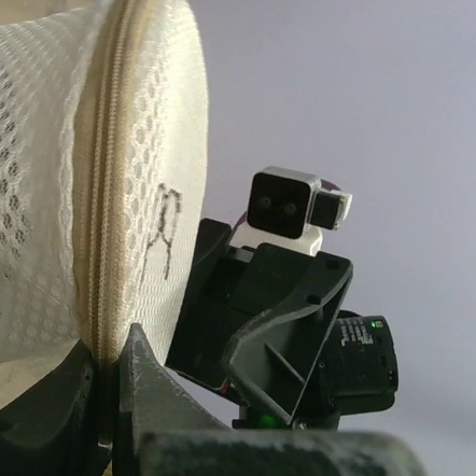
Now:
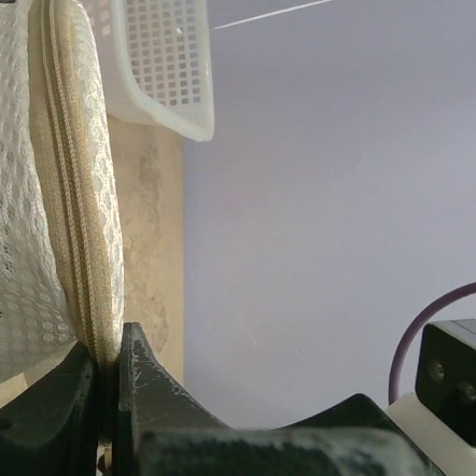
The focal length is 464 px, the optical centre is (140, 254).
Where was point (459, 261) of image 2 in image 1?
[389, 117]
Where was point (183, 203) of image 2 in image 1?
hidden
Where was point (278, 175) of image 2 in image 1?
[205, 27]
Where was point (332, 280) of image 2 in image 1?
[264, 145]
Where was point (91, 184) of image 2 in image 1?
moved
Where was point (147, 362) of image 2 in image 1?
on the gripper
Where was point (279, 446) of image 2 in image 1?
on the gripper
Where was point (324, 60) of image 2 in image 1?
out of view
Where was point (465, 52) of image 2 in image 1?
out of view
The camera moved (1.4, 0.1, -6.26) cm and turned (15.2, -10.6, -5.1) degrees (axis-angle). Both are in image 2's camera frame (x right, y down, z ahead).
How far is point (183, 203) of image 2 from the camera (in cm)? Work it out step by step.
Same point in image 1: hidden, so can't triangulate
Depth ≈ 77.2 cm
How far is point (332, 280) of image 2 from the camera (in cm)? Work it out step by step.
Same point in image 1: (264, 145)
Lens distortion: small
Without the rotation = (264, 145) rotated by (-15.2, 10.6, 5.1) degrees = (362, 283)
Shift in x = 362 − 332 = 30 px
Pixels from centre = 362 − 140 = 222 px
Depth = (focal length × move right − pixels from centre × move ahead) ÷ shift = (464 × 1.4 − 222 × (-6.26)) ÷ 30 = (649.6 − (-1389.72)) ÷ 30 = 2039.32 ÷ 30 = 68.0 cm
